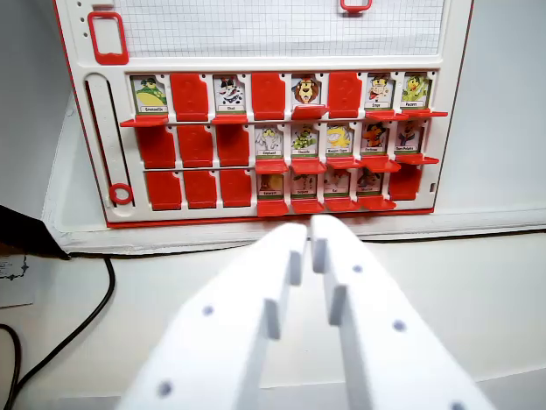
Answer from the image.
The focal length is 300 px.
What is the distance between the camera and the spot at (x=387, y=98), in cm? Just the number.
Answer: 26.0
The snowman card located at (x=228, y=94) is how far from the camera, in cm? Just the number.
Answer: 25.0
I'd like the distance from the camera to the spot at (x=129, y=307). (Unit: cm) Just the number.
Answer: 26.9
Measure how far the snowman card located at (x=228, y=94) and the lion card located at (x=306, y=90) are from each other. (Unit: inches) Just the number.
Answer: 2.6
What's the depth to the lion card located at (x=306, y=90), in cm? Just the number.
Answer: 25.3
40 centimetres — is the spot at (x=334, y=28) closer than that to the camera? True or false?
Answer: true
